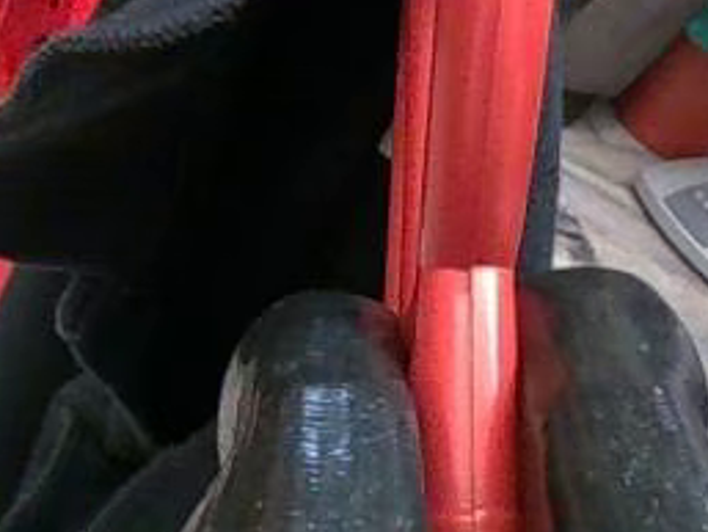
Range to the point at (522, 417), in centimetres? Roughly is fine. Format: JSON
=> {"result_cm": 8}
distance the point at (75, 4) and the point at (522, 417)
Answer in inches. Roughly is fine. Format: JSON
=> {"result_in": 35}
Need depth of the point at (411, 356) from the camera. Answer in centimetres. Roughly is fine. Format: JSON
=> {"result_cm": 8}
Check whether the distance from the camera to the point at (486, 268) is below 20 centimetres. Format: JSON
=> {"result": true}
